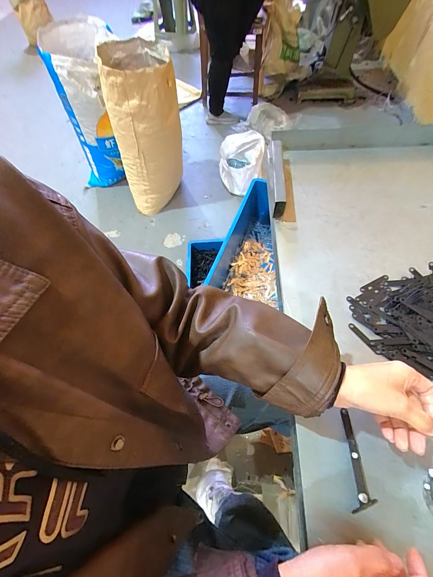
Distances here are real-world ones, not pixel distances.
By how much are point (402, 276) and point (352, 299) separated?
0.300ft

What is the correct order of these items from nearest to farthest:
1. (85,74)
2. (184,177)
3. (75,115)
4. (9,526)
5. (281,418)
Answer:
(9,526), (281,418), (85,74), (75,115), (184,177)

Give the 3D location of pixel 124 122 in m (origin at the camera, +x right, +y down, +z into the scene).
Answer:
(-0.423, -0.764, 1.220)

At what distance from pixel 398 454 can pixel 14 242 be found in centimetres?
41.8

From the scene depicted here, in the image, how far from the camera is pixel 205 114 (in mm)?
2229

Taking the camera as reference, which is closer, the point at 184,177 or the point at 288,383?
the point at 288,383

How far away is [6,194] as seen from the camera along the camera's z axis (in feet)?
0.554

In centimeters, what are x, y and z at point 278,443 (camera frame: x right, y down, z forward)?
(21.6, 54.1, 92.6)

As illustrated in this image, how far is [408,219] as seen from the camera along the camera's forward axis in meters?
0.466

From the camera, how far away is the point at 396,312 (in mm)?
372

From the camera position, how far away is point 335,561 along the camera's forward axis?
0.214 m

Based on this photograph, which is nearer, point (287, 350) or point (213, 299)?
point (287, 350)

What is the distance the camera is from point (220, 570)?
227 millimetres

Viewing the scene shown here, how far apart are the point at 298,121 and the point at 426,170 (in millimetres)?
2280

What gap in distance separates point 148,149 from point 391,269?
126.9cm

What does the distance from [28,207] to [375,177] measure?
589mm

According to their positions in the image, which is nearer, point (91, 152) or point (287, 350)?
point (287, 350)

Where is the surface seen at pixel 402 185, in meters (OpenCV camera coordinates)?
(0.362, -0.201, 0.517)

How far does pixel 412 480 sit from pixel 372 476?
41 mm

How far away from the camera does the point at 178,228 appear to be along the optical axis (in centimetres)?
160.4

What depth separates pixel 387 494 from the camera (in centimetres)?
28.4

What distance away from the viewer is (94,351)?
204 millimetres

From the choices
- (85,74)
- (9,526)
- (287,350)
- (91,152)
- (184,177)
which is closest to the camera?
(9,526)
